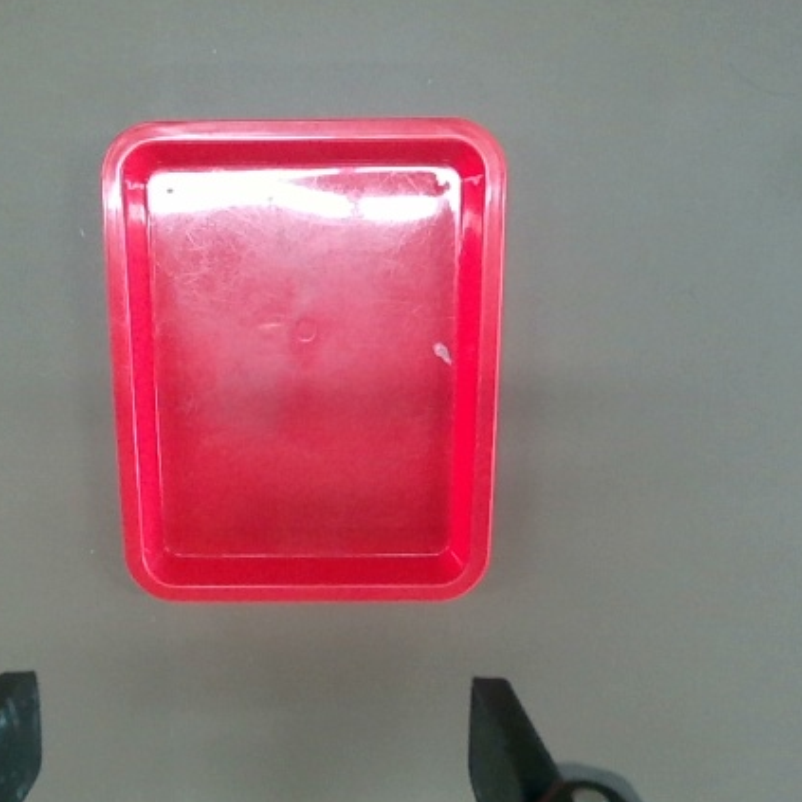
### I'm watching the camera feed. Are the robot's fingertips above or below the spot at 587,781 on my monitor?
above

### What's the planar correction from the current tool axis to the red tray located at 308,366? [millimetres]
right: 11 millimetres; up: 61 millimetres

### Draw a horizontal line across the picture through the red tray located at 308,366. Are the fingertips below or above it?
below

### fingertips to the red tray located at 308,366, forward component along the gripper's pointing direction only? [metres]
roughly 0.377 metres

